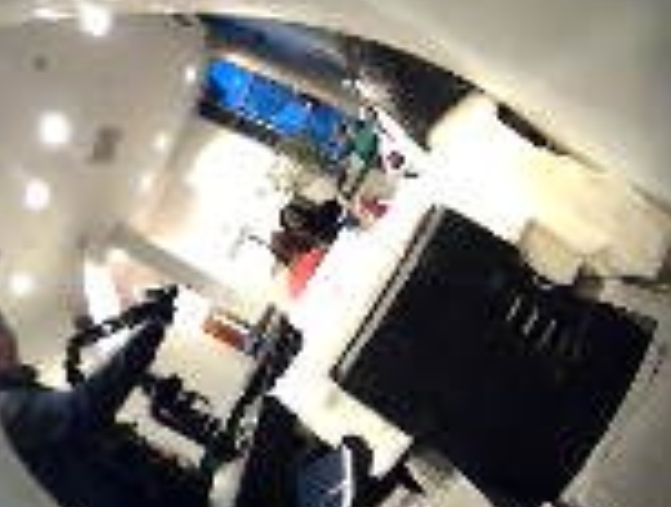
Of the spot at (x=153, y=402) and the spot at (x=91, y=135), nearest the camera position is the spot at (x=153, y=402).
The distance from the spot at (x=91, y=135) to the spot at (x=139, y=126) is 3.4 ft.
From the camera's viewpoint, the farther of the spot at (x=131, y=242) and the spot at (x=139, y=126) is the spot at (x=131, y=242).
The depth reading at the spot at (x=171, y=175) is 18.8 ft.
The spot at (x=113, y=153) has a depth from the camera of 13.6 ft.
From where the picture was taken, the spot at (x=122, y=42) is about 11.2 ft away.
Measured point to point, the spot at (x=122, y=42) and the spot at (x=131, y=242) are 11.2 ft apart.
